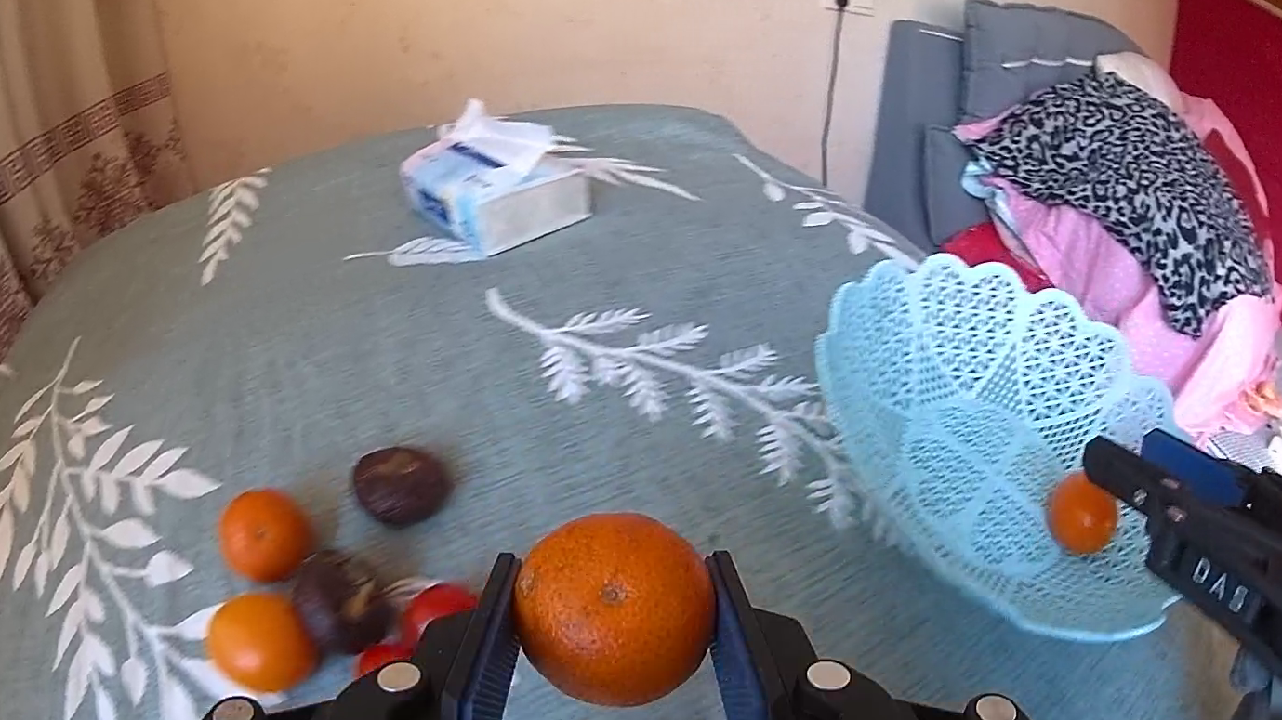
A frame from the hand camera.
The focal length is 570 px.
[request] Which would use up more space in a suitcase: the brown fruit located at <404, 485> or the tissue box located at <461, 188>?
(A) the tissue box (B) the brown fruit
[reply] A
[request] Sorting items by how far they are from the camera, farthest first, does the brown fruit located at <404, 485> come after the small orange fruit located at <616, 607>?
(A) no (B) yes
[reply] A
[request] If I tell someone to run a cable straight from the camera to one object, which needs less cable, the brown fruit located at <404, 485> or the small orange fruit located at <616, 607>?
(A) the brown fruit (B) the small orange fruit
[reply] B
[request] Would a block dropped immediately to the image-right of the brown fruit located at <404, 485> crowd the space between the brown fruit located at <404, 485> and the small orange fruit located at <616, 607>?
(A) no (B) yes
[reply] B
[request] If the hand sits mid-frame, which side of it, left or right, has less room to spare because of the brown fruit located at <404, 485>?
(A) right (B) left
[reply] B
